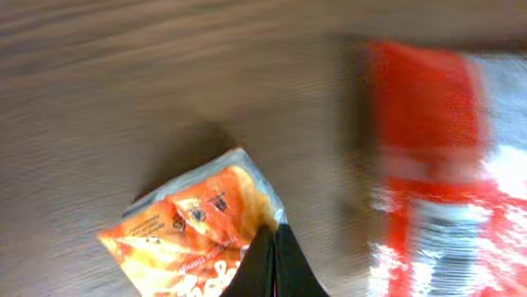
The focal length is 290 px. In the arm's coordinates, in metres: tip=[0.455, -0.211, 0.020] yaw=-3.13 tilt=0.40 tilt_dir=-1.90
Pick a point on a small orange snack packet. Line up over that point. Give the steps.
Small orange snack packet: at (193, 231)
Going straight down, the gripper lands at: (265, 212)
Offset right in the picture: about -0.027 m
Offset up in the picture: about 0.001 m
Picture right, in the arm's axes = (cos(yaw), sin(yaw)) = (cos(-3.13), sin(-3.13)) = (-1.000, -0.012)
Picture up, in the arm's axes = (-sin(yaw), cos(yaw)) = (0.012, -1.000)
Move = offset right * picture right + offset up * picture up = -0.027 * (-1.000, -0.012) + 0.001 * (0.012, -1.000) = (0.027, -0.001) m
New position = tip + move = (0.455, -0.211) + (0.027, -0.001) = (0.482, -0.212) m
Distance to move = sqrt(0.027^2 + (-0.001)^2) = 0.027 m
Already lined up (within 0.02 m)? 0.027 >= 0.02, so no
